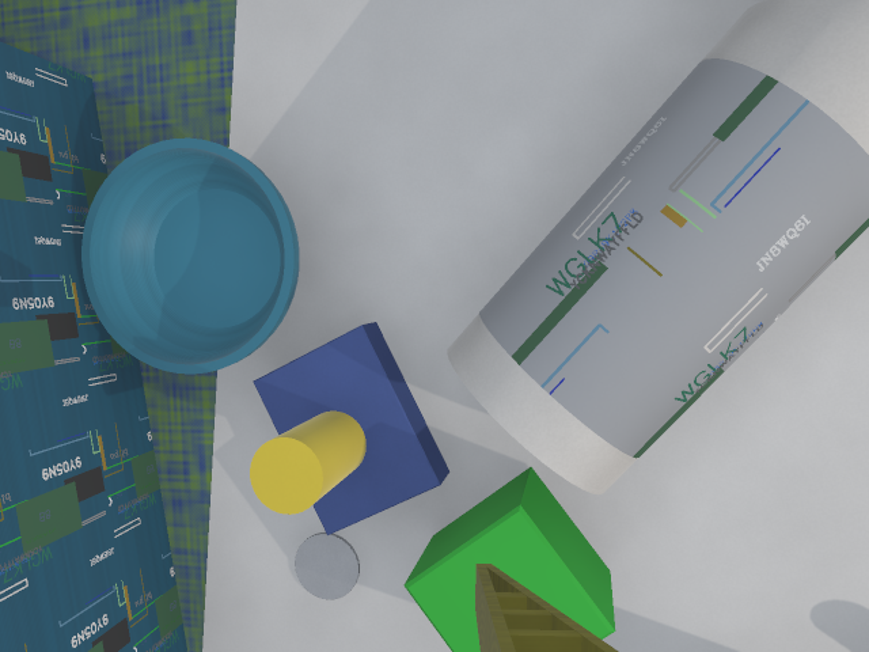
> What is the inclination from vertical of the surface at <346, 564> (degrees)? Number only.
90
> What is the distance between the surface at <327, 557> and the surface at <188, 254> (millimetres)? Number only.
126
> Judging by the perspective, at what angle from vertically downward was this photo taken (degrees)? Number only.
13
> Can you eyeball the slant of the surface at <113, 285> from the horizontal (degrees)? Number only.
69
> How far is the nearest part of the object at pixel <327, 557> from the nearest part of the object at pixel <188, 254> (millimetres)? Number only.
74
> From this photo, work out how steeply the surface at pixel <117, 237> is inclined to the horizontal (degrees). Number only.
63
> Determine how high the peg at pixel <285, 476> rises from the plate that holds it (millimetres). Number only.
41
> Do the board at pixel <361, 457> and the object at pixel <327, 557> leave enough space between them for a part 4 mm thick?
Yes
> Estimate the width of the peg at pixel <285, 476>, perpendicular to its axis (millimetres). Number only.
23
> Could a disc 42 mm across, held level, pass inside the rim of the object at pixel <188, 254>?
Yes
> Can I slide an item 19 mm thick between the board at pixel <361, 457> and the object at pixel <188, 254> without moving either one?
No
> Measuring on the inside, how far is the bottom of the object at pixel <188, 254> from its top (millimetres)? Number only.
21
